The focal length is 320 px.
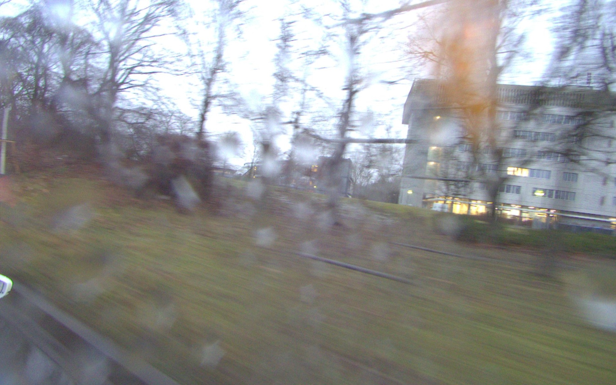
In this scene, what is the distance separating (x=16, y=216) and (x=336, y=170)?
11141mm

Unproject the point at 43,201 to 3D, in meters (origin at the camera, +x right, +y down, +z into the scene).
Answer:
(-7.55, 0.01, 9.00)

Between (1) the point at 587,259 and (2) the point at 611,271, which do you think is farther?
(1) the point at 587,259

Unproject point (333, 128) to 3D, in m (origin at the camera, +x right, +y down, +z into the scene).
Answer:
(0.21, -0.61, 2.78)

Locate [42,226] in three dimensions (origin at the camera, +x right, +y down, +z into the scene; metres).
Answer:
(-5.65, 0.52, 6.70)

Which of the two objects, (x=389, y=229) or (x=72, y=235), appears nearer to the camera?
(x=72, y=235)

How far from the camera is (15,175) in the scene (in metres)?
12.2

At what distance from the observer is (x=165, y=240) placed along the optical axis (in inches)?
260

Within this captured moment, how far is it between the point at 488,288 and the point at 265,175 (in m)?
5.66

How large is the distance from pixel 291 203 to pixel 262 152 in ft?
30.9

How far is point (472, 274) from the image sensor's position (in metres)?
7.09

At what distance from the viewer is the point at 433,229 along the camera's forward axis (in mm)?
19006

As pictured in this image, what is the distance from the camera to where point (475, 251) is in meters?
11.6

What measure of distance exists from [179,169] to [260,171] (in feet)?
12.6

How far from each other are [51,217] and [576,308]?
1091cm

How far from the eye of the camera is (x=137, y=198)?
1007 centimetres

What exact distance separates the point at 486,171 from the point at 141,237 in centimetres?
1375

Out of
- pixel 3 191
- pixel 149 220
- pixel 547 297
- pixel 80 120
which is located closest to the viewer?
pixel 547 297

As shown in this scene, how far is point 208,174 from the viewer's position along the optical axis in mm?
12054

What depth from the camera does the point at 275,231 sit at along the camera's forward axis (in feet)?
33.1

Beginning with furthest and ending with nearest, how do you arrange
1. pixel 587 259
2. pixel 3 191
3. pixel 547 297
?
pixel 587 259 → pixel 3 191 → pixel 547 297

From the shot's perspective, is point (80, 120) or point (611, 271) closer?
point (611, 271)

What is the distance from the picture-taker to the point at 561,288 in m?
6.60
